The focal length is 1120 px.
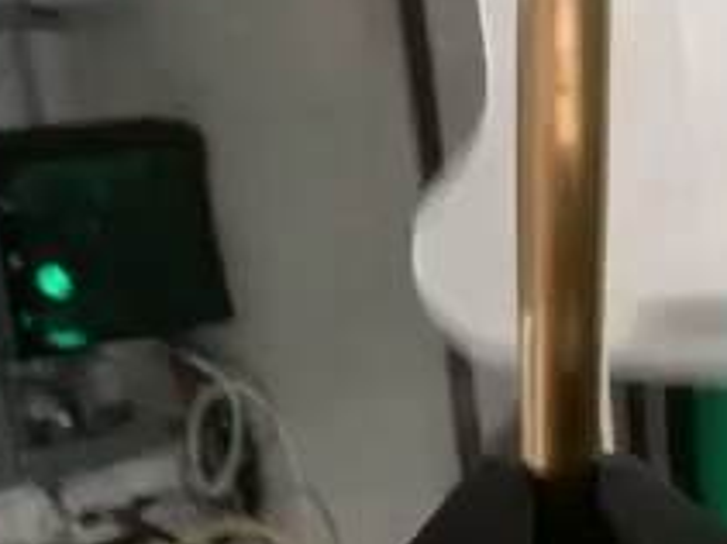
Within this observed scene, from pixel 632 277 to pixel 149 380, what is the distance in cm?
286.2

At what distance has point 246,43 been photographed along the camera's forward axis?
234.7 cm

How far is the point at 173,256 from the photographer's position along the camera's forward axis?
2628 mm

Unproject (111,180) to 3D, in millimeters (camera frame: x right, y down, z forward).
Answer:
(-560, -203, 2579)

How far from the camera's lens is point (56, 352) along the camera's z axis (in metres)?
2.546

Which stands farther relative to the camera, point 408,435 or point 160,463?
point 160,463

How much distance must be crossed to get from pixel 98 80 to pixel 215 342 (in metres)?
0.861

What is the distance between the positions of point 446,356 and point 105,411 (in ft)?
4.538

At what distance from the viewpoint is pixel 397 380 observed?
6.742 feet

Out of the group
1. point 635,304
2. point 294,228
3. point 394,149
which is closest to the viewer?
point 635,304

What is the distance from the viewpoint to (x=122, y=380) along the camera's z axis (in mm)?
3005

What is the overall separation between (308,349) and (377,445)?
11.27 inches

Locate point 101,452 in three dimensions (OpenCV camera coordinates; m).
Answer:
(-0.671, 0.471, 2.936)

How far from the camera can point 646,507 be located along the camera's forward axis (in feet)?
0.295

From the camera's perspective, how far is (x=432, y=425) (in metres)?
1.974

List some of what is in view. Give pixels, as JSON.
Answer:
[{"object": "slim gold utensil", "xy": [553, 67]}]

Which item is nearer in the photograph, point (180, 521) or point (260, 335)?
point (260, 335)

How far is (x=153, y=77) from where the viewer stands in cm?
279.4
